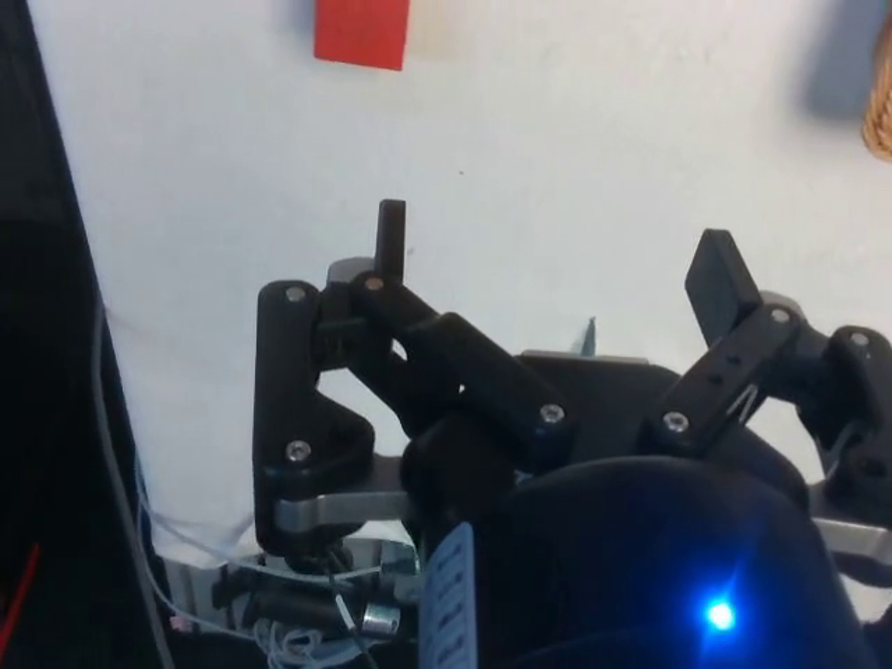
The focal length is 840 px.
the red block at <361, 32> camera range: 0.46 metres.
